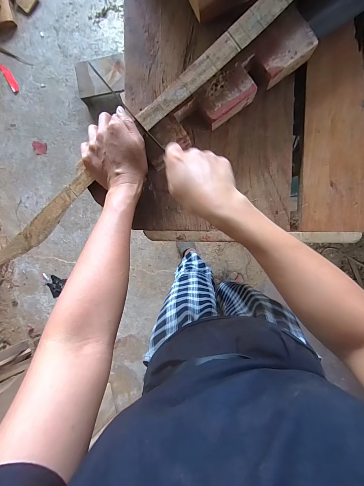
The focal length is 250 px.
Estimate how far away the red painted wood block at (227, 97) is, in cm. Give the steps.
Endpoints: (201, 114), (250, 77)
Physical span: about 9.6 cm
Span in pixels = sqrt((250 - 201)^2 + (114 - 77)^2) = 61 px
Depth = focal length * physical span / span in pixels = 250 * 9.6 / 61 = 39.3 cm
